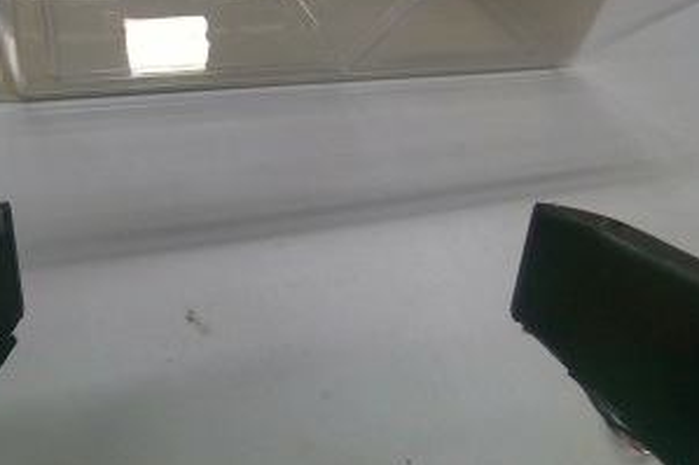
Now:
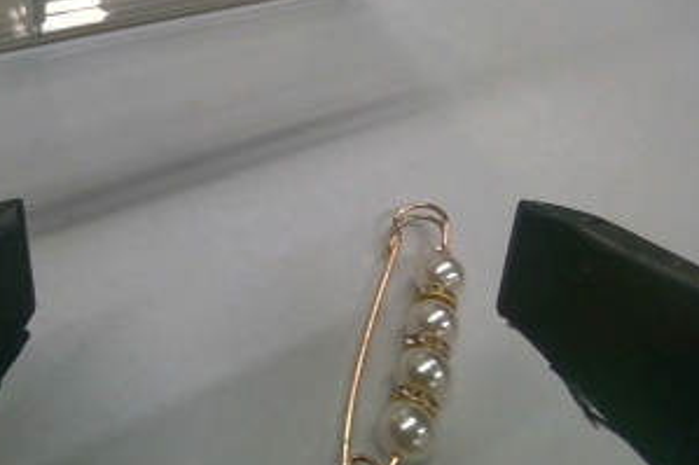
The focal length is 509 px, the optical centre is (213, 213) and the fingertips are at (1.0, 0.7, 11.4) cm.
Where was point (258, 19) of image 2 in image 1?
[496, 86]
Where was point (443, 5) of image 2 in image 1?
[653, 95]
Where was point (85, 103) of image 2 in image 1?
[378, 132]
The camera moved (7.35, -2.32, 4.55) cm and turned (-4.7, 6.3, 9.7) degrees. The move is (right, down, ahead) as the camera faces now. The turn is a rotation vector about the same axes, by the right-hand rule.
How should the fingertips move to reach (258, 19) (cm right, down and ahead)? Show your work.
Same point in image 1: (496, 86)
Lens distortion: small
Without the rotation = (496, 86) rotated by (4.7, -6.3, -9.7) degrees = (406, 8)
Shift in x = 406 - 258 = 148 px
Pixels from centre = 406 - 213 = 193 px
Depth = (focal length * move right - pixels from centre * move ahead) / shift = (509 * 7.35 - 193 * 4.55) / 148 = (3741.15 - 878.15) / 148 = 2863 / 148 = 19.3 cm
Right of the camera = (x - centre x) * depth / focal length = (258 - 213) * 19.3 / 509 = 1.7 cm
Down from the camera = (y - centre y) * depth / focal length = (19 - 213) * 19.3 / 509 = -7.4 cm
Offset = (right, down, depth) - fingertips = (1.7, -7.4, 19.3) - (1.0, 0.7, 11.4) = (0.7, -8.1, 7.9) cm
If I closed now, would that point be between the fingertips? no
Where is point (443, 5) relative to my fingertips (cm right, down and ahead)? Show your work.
Same point in image 1: (653, 95)
Lens distortion: small
Without the rotation = (653, 95) rotated by (4.7, -6.3, -9.7) degrees = (546, -3)
Shift in x = 546 - 443 = 103 px
Pixels from centre = 546 - 213 = 333 px
Depth = (focal length * move right - pixels from centre * move ahead) / shift = (509 * 7.35 - 333 * 4.55) / 103 = (3741.15 - 1515.15) / 103 = 2226 / 103 = 21.6 cm
Right of the camera = (x - centre x) * depth / focal length = (443 - 213) * 21.6 / 509 = 9.8 cm
Down from the camera = (y - centre y) * depth / focal length = (5 - 213) * 21.6 / 509 = -8.8 cm
Offset = (right, down, depth) - fingertips = (9.8, -8.8, 21.6) - (1.0, 0.7, 11.4) = (8.8, -9.5, 10.2) cm
If I closed now, would that point be between the fingertips? no
